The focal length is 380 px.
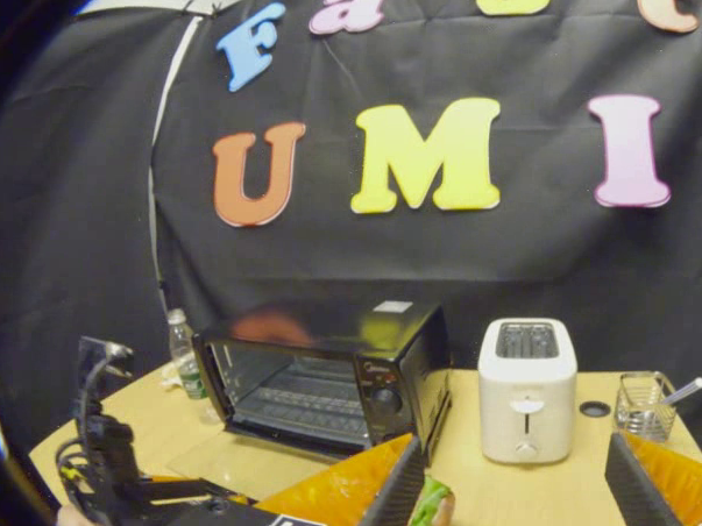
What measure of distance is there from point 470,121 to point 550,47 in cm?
29.4

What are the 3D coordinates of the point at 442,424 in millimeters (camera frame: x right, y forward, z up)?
(131, 534, -292)

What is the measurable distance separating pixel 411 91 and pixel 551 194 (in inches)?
17.33

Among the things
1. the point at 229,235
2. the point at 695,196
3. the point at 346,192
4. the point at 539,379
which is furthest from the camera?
the point at 229,235

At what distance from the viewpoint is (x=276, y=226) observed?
992mm

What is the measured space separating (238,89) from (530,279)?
1.065 metres

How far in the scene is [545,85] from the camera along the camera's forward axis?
658 mm

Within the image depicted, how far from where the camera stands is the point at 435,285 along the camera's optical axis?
0.809 meters

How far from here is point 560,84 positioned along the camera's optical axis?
64.0 cm

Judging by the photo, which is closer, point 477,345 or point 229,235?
point 477,345

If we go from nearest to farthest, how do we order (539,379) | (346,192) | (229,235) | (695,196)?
1. (539,379)
2. (695,196)
3. (346,192)
4. (229,235)

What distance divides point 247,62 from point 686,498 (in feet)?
4.366

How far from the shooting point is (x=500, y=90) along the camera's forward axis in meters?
0.710

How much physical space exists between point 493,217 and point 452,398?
0.428 meters

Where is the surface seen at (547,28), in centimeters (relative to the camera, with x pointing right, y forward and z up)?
(38.0, 63.8, 66.3)

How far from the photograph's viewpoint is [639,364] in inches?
23.21

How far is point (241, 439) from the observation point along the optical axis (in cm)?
53.5

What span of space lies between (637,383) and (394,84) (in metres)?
0.895

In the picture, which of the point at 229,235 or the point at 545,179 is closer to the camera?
the point at 545,179

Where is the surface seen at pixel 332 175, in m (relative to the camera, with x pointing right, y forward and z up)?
(-0.058, 0.909, 0.242)

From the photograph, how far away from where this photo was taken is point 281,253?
3.251 ft

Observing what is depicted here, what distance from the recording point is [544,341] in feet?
1.506
